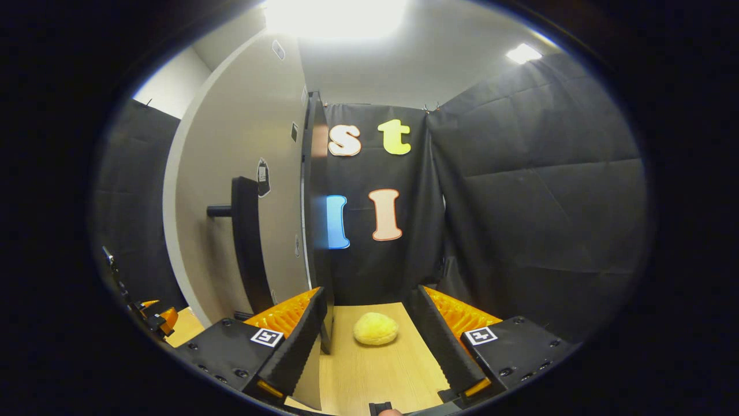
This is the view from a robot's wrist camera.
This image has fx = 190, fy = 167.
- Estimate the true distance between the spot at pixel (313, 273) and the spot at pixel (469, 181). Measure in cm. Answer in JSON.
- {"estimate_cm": 76}
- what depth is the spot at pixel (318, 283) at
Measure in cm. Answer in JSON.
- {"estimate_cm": 41}
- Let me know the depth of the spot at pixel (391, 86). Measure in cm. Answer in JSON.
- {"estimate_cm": 113}
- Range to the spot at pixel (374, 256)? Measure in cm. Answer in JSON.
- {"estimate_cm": 96}
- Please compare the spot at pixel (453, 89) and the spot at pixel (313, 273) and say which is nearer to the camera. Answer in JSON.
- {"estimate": "spot at pixel (313, 273)"}
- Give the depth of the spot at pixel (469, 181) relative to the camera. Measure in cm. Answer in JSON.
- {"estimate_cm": 74}
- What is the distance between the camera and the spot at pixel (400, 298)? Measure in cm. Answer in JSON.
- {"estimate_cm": 96}
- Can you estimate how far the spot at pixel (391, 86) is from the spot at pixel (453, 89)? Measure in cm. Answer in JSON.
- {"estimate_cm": 56}
